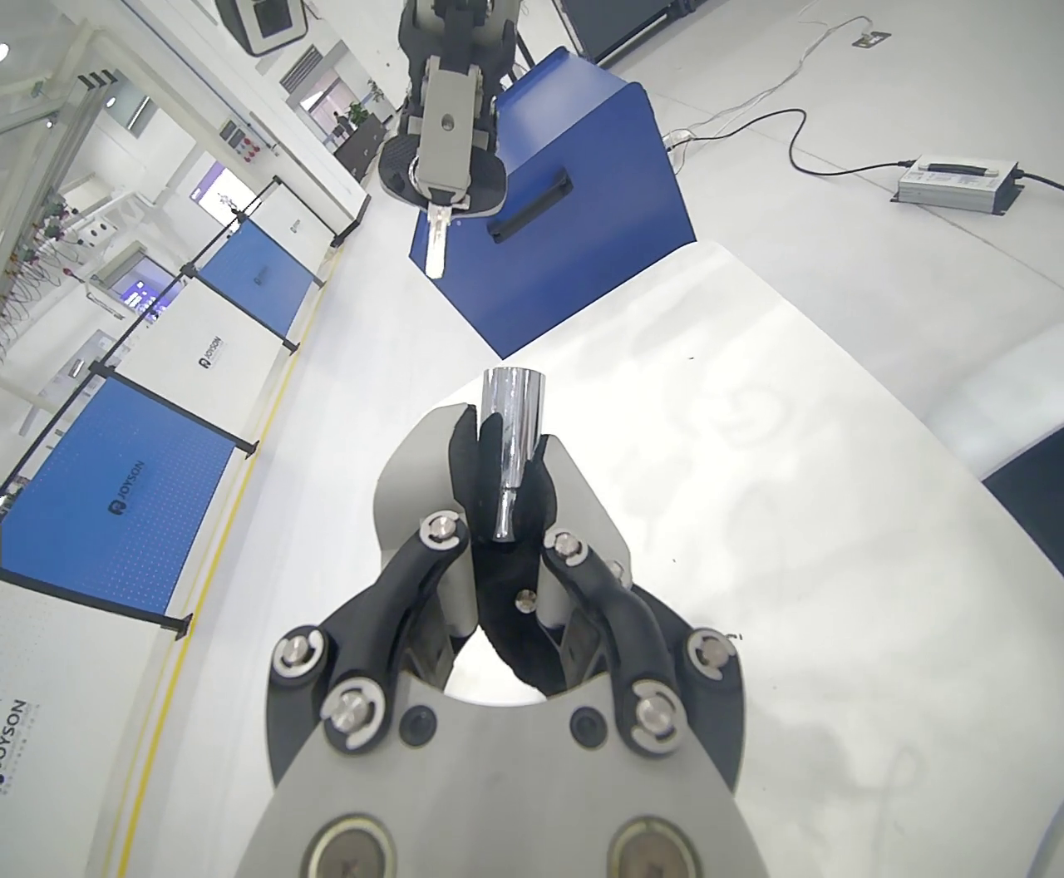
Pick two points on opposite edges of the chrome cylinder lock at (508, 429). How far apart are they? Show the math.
Actual span ≈ 5.1 cm
Opposite edges: (499, 542), (514, 367)
Span in the image = √((514 - 499)² + (542 - 367)²) = 176 px
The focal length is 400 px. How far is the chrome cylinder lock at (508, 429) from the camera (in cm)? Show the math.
Depth = focal length · actual span / span in the image = 400 · 5.1 / 176 = 11.6 cm
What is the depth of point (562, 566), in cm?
8.5
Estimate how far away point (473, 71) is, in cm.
15.3
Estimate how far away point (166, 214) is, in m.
4.54
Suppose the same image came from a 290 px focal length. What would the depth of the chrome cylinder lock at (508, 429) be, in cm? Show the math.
Depth = focal length · actual span / span in the image = 290 · 5.1 / 176 = 8.4 cm
